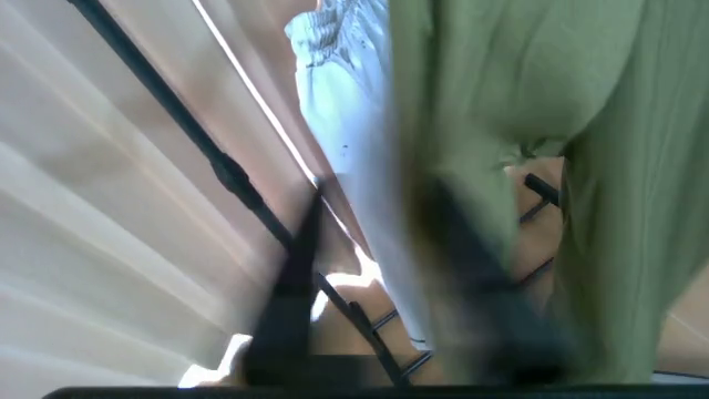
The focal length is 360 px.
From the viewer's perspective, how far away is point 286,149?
77.2 cm

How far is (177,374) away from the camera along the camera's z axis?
3.371ft

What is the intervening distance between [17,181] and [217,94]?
34.1 centimetres

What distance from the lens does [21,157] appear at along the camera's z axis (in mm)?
543

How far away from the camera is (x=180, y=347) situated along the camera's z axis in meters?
0.968

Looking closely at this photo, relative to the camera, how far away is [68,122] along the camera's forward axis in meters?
0.544

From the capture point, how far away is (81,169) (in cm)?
59.1

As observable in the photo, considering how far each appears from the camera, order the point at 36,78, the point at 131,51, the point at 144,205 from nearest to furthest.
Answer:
the point at 131,51
the point at 36,78
the point at 144,205

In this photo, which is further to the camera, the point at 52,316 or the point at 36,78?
the point at 52,316

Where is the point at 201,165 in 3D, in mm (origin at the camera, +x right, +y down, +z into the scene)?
(-293, -68, 691)

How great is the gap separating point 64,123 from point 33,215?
18.4 centimetres

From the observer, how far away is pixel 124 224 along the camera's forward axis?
0.686 meters

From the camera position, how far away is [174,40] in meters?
0.540

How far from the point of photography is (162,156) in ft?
2.108

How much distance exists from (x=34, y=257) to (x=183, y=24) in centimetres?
50.5

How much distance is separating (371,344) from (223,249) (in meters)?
0.492

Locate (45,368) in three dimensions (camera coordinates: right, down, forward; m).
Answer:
(-0.690, 0.378, 0.793)

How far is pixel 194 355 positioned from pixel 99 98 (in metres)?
0.766

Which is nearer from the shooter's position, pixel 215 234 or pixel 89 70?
pixel 89 70

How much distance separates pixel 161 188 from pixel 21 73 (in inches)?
10.33

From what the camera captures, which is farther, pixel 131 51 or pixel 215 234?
pixel 215 234

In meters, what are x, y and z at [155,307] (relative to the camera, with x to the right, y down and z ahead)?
(-0.470, 0.255, 0.846)

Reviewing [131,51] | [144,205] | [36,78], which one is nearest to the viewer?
[131,51]
